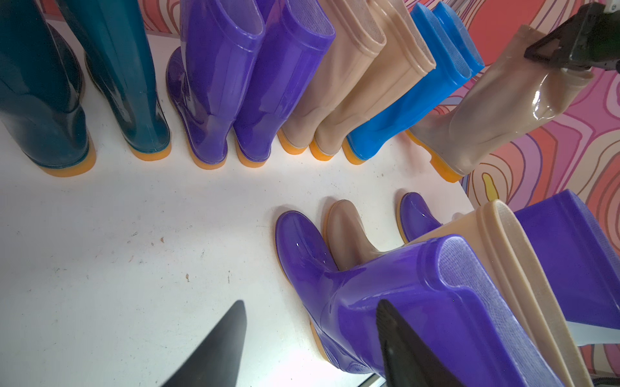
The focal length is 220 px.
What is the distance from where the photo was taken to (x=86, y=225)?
28.8 cm

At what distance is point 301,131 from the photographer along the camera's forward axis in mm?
418

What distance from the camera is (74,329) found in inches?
9.79

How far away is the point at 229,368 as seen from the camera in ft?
0.265

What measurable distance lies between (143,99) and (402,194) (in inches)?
21.75

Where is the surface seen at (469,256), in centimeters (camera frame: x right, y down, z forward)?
(12.0, 4.7, 16.4)

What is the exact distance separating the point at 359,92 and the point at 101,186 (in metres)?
0.414

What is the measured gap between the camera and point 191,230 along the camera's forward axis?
0.336 meters

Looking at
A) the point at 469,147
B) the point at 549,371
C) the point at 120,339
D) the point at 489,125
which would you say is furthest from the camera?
the point at 469,147

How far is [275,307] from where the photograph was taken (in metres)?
0.343

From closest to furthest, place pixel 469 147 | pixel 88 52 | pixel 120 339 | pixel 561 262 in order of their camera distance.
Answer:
pixel 88 52, pixel 120 339, pixel 561 262, pixel 469 147

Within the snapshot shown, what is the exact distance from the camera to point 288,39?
20.6 centimetres

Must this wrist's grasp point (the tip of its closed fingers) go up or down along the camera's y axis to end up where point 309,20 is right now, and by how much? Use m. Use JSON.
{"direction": "up", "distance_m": 0.198}

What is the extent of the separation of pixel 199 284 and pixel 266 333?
4.75 inches

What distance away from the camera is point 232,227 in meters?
0.364

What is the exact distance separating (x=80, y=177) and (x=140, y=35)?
23.9cm

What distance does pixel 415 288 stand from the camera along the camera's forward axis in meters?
0.165

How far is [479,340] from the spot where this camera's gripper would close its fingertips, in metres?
0.145

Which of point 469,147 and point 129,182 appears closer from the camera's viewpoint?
point 129,182

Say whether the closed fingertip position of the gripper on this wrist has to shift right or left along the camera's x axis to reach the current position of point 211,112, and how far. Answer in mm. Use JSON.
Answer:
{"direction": "left", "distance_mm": 118}

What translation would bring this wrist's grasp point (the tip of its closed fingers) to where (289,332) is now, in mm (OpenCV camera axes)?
(-34, 158, 242)

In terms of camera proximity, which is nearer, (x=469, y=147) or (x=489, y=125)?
(x=489, y=125)

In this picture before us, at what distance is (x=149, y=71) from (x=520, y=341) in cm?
38.9

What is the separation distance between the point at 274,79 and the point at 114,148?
0.932ft

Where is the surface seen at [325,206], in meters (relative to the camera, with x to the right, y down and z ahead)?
(0.032, 0.033, 0.457)

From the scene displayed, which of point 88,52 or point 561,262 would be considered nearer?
point 88,52

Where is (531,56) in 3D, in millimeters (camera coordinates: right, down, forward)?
(378, -215, 371)
